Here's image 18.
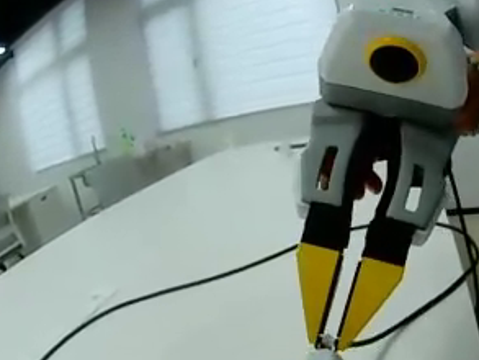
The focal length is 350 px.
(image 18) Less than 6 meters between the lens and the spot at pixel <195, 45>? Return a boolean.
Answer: True
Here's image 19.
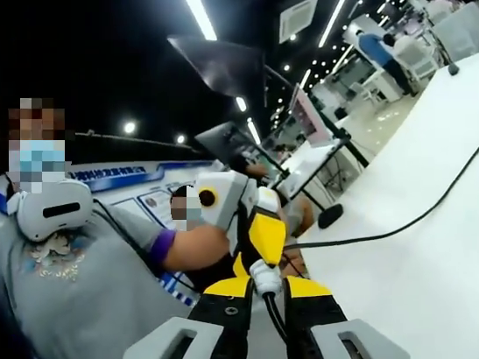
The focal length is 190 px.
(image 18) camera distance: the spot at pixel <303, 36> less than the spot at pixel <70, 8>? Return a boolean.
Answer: True
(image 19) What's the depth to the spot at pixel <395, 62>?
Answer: I'd estimate 1.80 meters.
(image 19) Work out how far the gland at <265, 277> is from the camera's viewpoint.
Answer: Maybe 0.11 meters.
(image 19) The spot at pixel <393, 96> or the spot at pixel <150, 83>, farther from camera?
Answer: The spot at pixel <393, 96> is further.
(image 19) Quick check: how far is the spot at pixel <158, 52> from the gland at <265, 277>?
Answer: Estimated: 2.29 meters.
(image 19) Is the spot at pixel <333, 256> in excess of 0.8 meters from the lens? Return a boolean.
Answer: False
